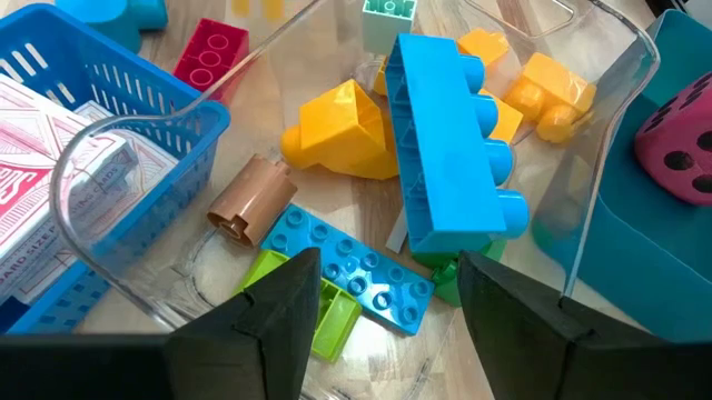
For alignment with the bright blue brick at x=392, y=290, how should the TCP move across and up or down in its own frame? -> Move 0.4 in to the right and 2.4 in down.
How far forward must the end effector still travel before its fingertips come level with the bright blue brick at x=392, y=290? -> 3.0 in or so.
